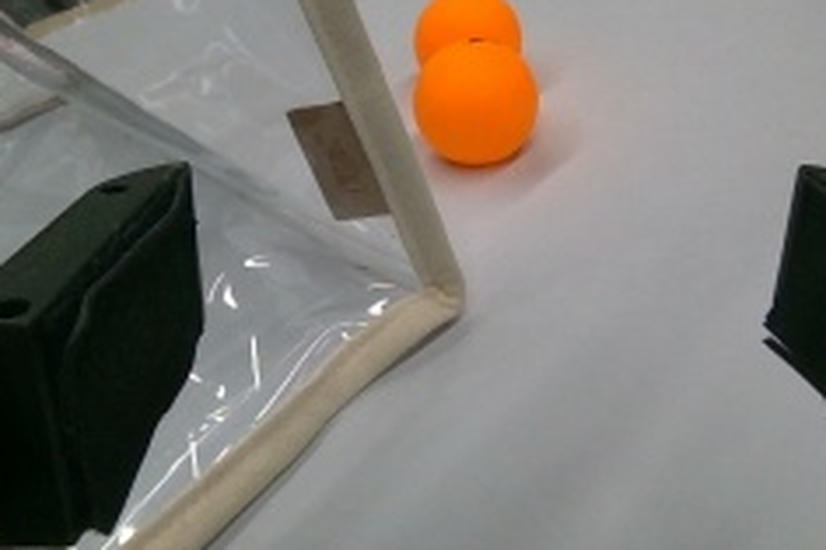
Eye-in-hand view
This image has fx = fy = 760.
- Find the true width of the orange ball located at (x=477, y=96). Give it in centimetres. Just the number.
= 3.9
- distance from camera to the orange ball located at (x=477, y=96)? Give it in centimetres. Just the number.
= 23.3
